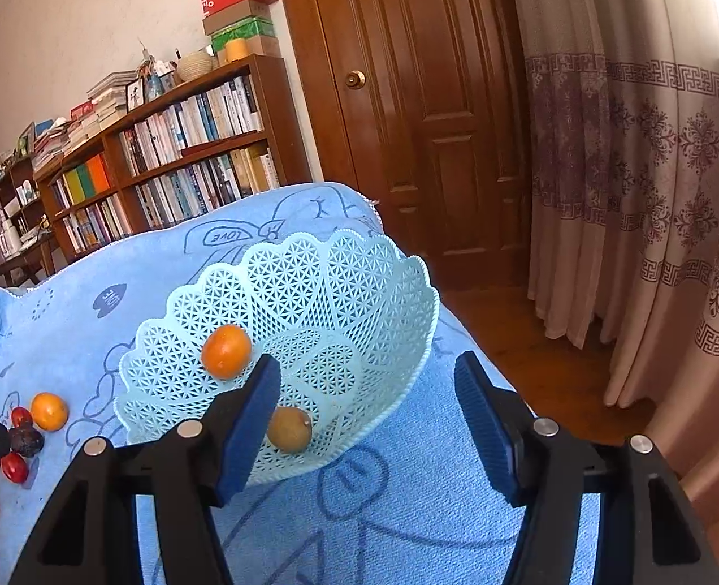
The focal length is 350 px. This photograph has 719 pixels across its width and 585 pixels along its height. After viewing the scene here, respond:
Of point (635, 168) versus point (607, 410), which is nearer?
point (635, 168)

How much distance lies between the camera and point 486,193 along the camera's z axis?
1231 millimetres

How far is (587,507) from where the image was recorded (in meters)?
0.113

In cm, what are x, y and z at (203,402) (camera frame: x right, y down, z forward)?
(-10.9, 7.9, 21.9)

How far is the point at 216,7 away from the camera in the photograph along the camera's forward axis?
0.827 m

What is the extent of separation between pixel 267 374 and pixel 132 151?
1567mm

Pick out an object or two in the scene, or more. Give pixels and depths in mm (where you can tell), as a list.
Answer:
- patterned curtain (710,235)
- small orange fruit (226,351): 224 mm
- pale blue lattice basket (371,292): 254 mm
- brown round fruit (289,429): 168 mm

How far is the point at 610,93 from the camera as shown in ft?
1.869

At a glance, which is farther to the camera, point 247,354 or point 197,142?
point 197,142

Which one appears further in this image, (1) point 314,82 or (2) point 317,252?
(1) point 314,82

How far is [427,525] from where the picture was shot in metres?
0.133

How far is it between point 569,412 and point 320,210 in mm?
886

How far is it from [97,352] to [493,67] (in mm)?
1314

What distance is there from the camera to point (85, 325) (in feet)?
1.128

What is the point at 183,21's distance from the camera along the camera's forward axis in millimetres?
953

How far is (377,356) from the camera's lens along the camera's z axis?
0.733 feet

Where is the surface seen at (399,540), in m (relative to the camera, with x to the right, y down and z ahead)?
(0.017, 0.114, 0.130)

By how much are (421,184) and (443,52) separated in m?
0.514
